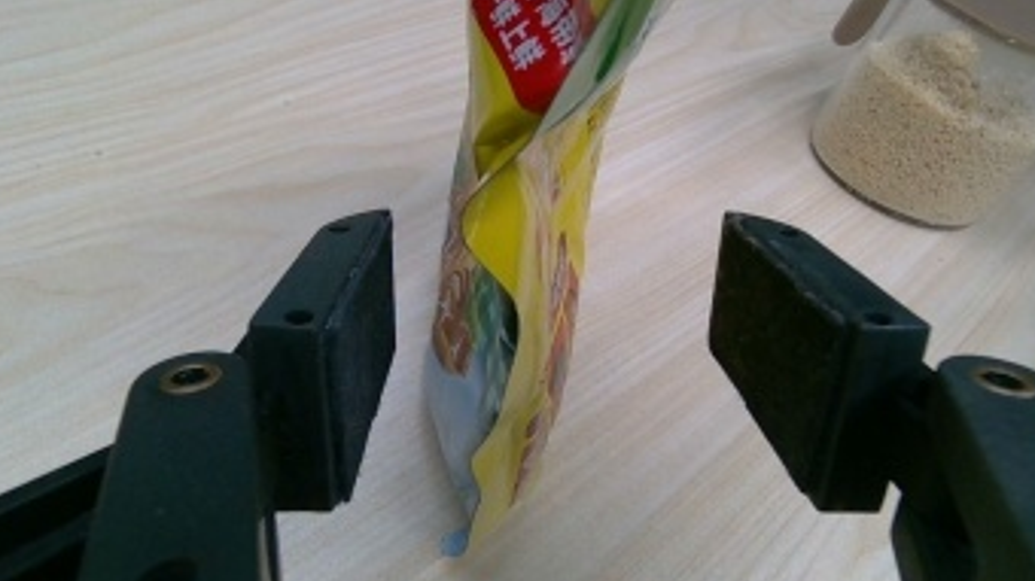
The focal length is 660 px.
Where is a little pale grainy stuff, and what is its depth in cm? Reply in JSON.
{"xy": [929, 135], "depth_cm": 24.2}
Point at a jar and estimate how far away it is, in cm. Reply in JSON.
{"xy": [1015, 25], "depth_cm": 21.2}
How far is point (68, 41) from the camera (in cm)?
24.4
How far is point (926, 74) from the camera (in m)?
0.237
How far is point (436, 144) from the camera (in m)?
0.243
